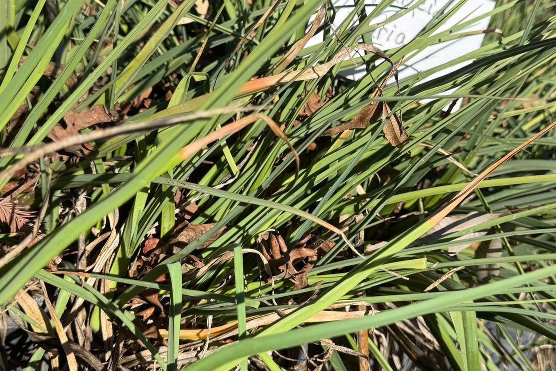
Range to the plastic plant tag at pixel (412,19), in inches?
20.2 in from the camera.
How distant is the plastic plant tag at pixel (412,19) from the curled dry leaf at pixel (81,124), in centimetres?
About 26.5 cm apart.
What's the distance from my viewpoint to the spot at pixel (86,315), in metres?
About 0.370 m.
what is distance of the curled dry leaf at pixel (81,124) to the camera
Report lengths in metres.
Roughly 0.362 m.
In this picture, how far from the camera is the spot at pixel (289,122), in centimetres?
I'd say 37.4 cm.
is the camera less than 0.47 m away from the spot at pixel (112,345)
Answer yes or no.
Yes
